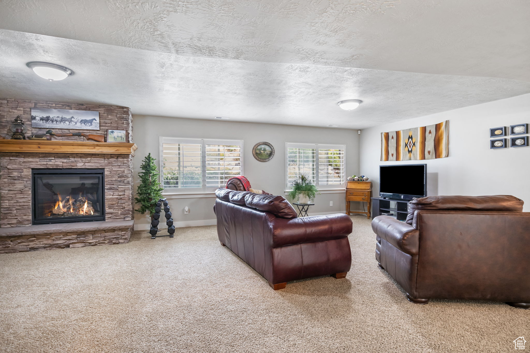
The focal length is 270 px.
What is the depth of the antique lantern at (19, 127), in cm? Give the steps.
Endpoints: (18, 115), (18, 139)
Physical size ≈ 36.0 cm
Apparent size = 139 - 115 = 24 px
Distance from the camera = focal length * physical size / apparent size = 270 * 36.0 / 24 = 405.0 cm
